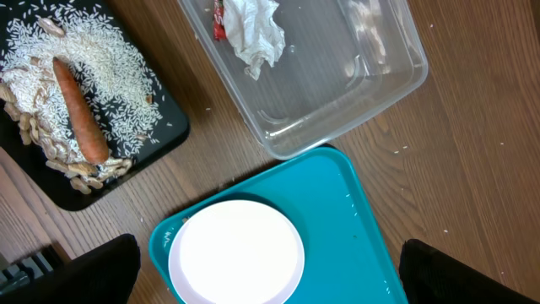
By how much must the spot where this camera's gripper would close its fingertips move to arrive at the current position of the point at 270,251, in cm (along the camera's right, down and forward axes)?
(0.0, 10.5, 29.2)

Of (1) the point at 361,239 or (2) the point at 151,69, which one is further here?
(1) the point at 361,239

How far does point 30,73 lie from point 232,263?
0.340 metres

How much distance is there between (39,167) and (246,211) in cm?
25.9

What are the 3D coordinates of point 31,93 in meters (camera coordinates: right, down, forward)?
(-0.278, -0.069, 0.314)

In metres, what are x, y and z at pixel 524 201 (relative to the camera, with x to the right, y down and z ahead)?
(0.416, 0.079, 0.446)

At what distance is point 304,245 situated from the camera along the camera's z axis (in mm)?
407

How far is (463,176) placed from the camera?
0.424m

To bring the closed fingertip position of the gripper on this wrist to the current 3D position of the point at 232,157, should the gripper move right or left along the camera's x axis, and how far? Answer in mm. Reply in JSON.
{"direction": "left", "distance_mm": 51}

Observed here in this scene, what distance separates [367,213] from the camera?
1.315 ft

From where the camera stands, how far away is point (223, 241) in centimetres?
37.6

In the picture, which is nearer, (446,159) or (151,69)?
(151,69)

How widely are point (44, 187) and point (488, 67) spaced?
2.021 ft

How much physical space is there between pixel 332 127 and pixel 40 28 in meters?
0.361

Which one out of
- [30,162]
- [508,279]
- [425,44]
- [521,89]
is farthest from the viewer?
[508,279]

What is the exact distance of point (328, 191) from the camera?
1.298ft

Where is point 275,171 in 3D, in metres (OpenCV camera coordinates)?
(0.006, 0.026, 0.379)

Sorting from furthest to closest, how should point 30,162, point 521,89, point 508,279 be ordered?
1. point 508,279
2. point 521,89
3. point 30,162

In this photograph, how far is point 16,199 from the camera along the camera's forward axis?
1.124 feet

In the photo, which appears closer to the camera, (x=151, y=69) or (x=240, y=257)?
(x=151, y=69)

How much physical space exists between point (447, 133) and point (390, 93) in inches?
4.74

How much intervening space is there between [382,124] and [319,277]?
24.9 centimetres

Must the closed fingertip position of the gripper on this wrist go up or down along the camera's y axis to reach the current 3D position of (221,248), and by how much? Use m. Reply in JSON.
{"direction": "down", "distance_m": 0.098}

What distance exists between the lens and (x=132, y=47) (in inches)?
12.57

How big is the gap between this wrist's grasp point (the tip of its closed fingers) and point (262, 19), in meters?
0.268

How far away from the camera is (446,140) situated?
408 mm

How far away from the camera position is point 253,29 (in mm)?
294
